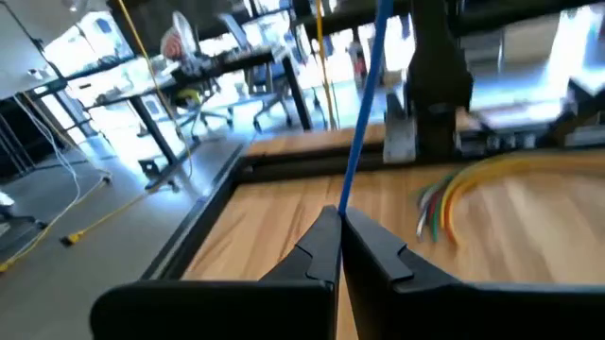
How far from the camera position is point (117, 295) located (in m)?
0.035

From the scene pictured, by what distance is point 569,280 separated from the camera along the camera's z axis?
0.282 meters

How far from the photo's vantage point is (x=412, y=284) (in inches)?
2.22

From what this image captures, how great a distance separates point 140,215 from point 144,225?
163mm

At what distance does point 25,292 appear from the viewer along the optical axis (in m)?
1.917

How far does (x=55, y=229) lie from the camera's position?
2.519 m

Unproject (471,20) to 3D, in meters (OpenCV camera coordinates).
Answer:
(0.210, -0.194, 0.384)

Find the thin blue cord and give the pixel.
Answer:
(364, 104)

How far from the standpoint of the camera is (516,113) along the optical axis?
500mm

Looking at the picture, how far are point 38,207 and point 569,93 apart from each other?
13.019 feet

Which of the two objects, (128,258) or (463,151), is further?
(128,258)

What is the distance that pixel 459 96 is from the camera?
0.423 meters

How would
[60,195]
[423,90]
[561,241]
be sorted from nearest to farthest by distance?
[561,241] < [423,90] < [60,195]

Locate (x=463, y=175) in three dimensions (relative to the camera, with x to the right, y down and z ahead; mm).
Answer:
(226, 3, 434)

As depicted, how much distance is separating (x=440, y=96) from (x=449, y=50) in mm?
64

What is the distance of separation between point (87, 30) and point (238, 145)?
2171 mm

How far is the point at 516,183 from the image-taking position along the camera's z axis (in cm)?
40.4

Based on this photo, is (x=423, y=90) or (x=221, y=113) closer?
(x=423, y=90)
